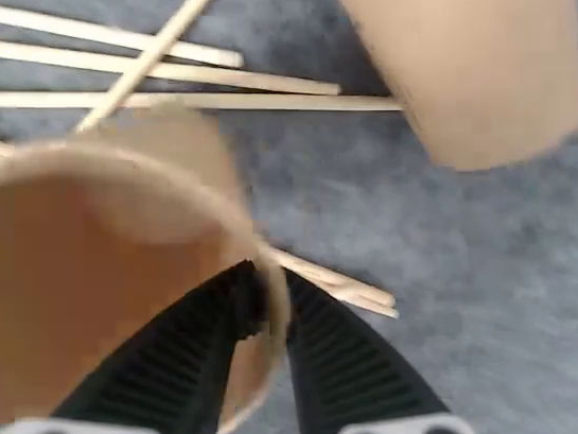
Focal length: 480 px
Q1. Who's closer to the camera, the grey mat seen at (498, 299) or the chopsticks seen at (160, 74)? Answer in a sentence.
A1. Looking at the grey mat seen at (498, 299) and the chopsticks seen at (160, 74), the camera sits closer to the chopsticks.

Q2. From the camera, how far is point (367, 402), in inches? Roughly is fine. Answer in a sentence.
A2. From the viewpoint of this photo, point (367, 402) is 3 inches away.

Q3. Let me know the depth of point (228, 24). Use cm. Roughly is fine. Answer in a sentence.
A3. Along the camera's viewing axis, point (228, 24) is 18 centimeters out.

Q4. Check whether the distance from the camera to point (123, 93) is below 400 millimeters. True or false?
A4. true

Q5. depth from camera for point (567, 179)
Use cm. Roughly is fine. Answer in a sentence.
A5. In camera coordinates, point (567, 179) has a depth of 21 centimeters.

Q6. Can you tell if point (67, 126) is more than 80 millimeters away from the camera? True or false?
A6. true

